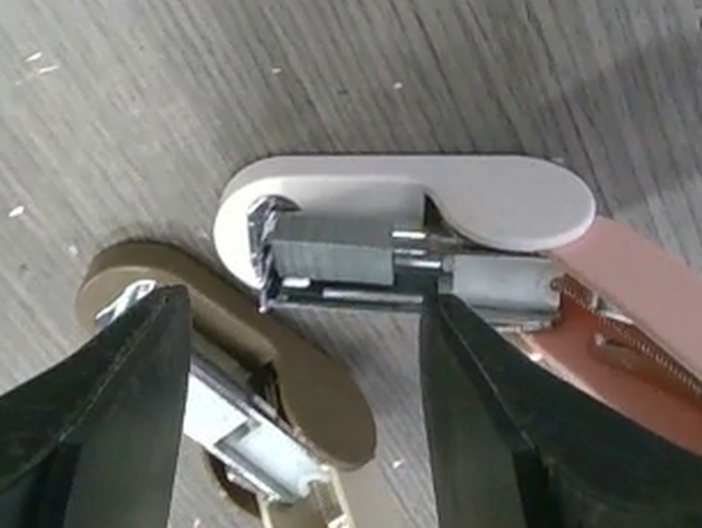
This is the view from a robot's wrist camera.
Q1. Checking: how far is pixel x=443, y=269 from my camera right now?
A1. 6.1 in.

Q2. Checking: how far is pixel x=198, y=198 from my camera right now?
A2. 6.7 in.

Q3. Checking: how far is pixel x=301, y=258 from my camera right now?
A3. 6.3 in.

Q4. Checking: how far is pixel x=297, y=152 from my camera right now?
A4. 6.5 in.

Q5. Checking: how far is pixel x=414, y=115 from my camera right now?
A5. 6.3 in.

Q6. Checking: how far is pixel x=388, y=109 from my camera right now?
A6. 6.2 in.

